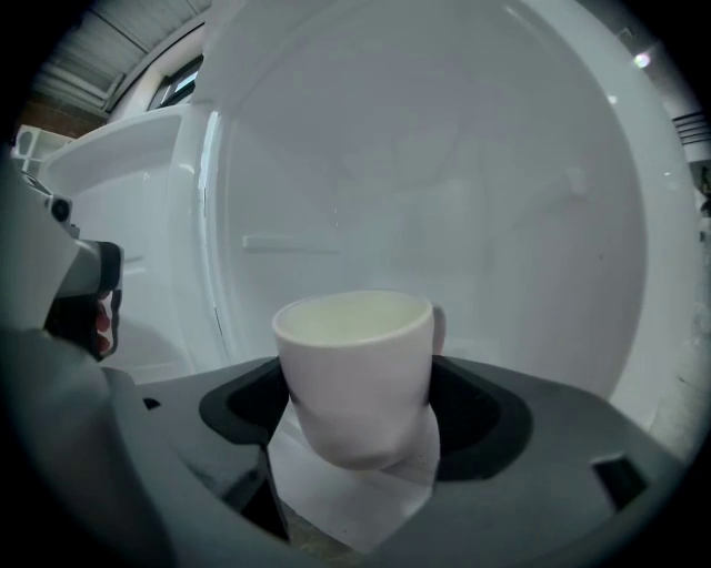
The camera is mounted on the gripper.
**How far off is the white paper cup at pixel (353, 367) from whoever took this picture? Tell me briefly.**
Estimated at 0.051 meters.

**What's the depth to the spot at (252, 274)? Answer in a sentence.**
Its depth is about 0.155 meters.

**depth of the spot at (484, 182)
Tell me briefly.**
About 0.150 meters from the camera.

**i need the depth for the spot at (386, 161)
Tell me briefly.**
Estimated at 0.207 meters.

